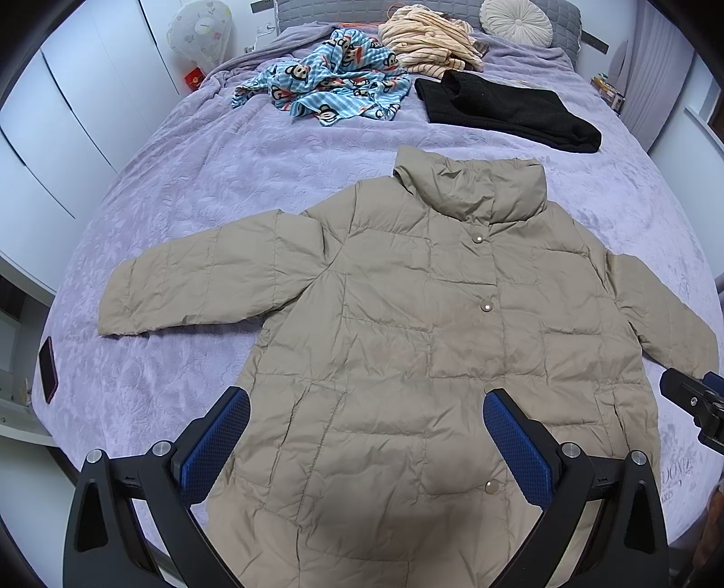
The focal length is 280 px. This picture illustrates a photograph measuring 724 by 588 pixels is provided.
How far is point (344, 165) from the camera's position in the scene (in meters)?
0.430

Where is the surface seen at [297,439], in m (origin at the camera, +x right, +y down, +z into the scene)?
(-0.066, 0.128, 0.244)

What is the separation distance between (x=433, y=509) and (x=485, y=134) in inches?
24.49

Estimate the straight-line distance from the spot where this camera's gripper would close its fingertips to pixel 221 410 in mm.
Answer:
68

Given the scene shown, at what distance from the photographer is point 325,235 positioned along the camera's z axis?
0.354 meters

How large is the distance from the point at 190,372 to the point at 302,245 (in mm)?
220

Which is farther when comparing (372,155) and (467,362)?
(372,155)

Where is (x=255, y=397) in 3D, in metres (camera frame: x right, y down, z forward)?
(-0.115, 0.094, 0.267)

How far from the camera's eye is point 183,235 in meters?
0.395

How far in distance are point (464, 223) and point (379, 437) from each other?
11.48 inches

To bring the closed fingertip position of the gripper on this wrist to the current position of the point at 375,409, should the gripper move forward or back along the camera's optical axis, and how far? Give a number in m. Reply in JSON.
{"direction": "forward", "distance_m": 0.122}

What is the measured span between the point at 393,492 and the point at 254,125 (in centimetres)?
74.5

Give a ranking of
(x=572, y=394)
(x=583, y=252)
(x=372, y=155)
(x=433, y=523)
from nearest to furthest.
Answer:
1. (x=433, y=523)
2. (x=572, y=394)
3. (x=583, y=252)
4. (x=372, y=155)

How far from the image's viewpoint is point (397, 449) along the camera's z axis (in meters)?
0.233

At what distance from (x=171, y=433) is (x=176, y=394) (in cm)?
5.3

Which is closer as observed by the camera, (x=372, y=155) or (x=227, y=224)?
(x=227, y=224)

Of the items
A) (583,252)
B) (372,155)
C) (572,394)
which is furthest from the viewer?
(372,155)

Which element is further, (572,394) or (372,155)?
(372,155)

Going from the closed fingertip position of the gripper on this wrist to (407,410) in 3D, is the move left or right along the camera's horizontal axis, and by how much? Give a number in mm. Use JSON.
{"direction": "right", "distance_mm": 41}

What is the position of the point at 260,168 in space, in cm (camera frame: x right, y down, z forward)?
(-19.6, -26.4, 45.2)

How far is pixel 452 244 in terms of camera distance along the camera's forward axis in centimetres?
34.9

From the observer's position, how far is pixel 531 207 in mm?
331

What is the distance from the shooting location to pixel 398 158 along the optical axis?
37.4cm

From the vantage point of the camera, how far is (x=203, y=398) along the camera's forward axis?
0.937 ft

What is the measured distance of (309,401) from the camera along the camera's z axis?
265 millimetres

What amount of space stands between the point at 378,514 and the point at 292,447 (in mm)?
104

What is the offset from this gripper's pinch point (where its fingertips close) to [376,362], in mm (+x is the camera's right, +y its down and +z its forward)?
(12, 21, 153)
